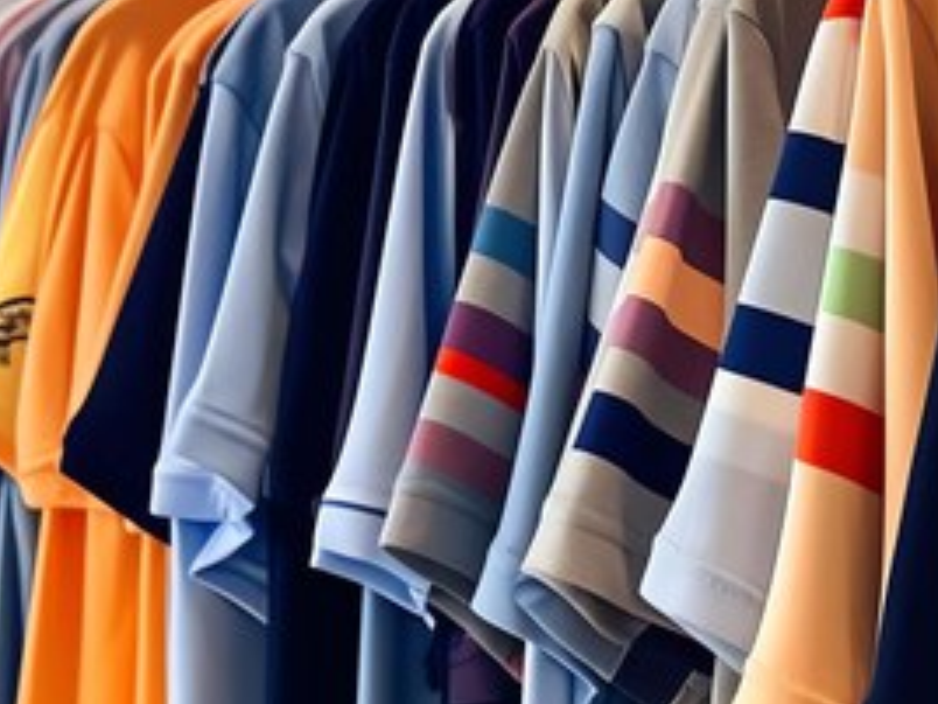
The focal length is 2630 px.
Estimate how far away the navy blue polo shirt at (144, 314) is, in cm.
166.9
